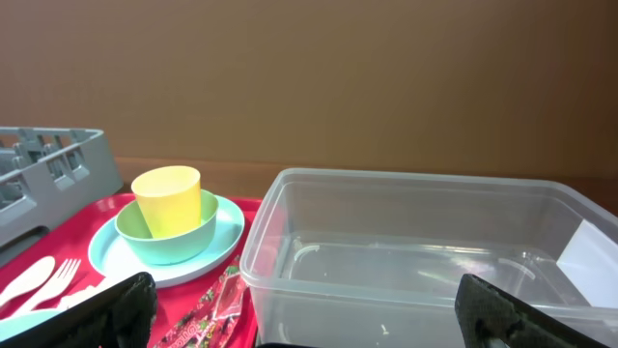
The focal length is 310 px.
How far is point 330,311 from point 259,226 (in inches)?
3.54

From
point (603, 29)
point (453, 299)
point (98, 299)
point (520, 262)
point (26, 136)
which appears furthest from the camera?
point (26, 136)

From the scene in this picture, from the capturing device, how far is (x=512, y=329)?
0.230 ft

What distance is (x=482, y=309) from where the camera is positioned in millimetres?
82

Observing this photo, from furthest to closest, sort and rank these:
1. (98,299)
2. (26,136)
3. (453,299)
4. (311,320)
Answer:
(26,136) > (311,320) > (453,299) > (98,299)

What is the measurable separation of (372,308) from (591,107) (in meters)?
0.571

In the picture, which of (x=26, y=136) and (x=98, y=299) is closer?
(x=98, y=299)

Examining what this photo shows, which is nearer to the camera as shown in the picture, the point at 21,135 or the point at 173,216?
the point at 173,216

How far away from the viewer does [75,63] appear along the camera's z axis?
590 millimetres

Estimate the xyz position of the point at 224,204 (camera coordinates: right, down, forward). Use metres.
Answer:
(-0.114, 0.044, 0.437)

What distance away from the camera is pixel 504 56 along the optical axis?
0.504 m

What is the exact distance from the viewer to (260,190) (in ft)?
1.751

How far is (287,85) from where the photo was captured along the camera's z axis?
56.4cm

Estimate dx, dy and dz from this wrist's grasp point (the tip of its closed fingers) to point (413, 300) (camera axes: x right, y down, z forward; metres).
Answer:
(0.070, 0.047, 0.106)

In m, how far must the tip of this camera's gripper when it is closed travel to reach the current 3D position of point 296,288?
0.124

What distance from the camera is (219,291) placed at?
0.310m

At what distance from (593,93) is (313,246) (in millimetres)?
530

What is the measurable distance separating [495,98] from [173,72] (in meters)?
0.575

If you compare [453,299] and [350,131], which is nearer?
[453,299]

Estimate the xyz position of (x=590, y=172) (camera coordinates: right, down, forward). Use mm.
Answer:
(521, -1, 568)

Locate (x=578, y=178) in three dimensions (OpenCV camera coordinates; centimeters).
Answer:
(49.9, 1.0, 56.7)

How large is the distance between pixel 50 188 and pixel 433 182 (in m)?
0.472

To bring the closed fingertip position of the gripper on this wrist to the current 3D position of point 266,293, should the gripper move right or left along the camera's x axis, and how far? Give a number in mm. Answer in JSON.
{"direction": "left", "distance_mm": 28}

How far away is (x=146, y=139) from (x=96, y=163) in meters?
0.181

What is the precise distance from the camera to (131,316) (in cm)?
8.2

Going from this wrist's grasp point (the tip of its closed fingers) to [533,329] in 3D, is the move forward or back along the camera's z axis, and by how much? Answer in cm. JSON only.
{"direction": "back", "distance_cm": 3.1}

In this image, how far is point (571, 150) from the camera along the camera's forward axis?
21.86 inches
